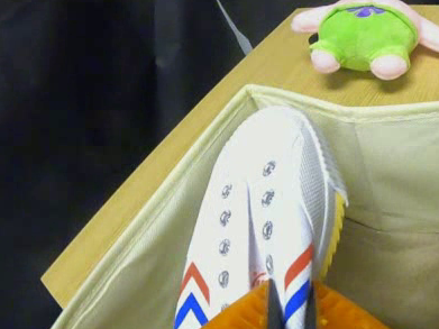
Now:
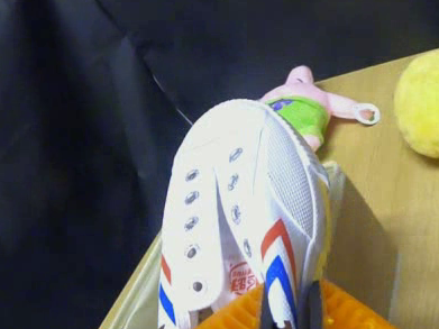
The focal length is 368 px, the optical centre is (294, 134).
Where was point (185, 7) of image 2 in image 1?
out of view
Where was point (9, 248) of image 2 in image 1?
out of view
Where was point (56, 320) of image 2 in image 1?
[25, 221]
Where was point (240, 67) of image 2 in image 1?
out of view
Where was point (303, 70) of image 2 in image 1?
out of view
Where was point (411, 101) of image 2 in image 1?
out of view
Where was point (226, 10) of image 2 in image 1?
out of view
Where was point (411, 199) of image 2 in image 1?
out of view
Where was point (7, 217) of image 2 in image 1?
out of view
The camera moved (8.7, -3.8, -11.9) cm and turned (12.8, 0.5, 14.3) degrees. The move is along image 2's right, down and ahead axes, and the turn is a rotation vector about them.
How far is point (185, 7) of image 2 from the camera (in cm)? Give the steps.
Match in image 1: out of view, so can't triangulate
Depth by eye ≈ 95.1 cm
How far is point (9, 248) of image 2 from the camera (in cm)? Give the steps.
Match in image 1: out of view, so can't triangulate
Depth by eye ≈ 72.0 cm
